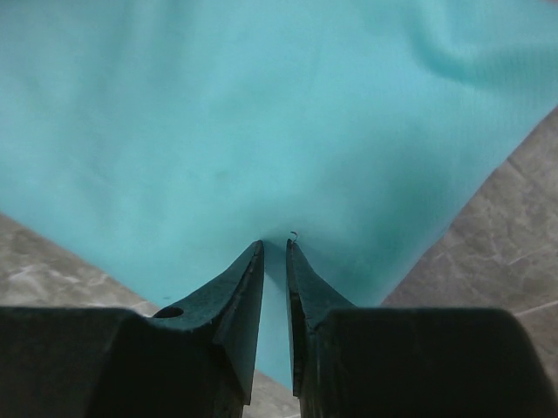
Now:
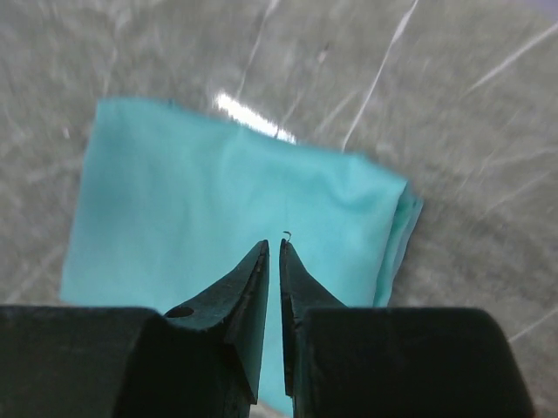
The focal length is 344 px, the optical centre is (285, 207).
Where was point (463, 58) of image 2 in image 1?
out of view
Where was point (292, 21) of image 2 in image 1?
out of view
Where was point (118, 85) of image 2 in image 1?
out of view
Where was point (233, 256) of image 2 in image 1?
[197, 119]
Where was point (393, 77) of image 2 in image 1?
out of view
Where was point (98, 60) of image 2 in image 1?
out of view
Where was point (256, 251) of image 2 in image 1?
on the gripper
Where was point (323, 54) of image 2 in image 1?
out of view
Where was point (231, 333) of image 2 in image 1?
on the gripper
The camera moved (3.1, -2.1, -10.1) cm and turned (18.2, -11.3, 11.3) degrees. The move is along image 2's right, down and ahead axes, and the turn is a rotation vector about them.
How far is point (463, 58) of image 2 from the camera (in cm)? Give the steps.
Match in image 1: out of view, so can't triangulate
Depth ≈ 23.3 cm
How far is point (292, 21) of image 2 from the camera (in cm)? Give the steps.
Match in image 1: out of view, so can't triangulate
Depth ≈ 26.5 cm
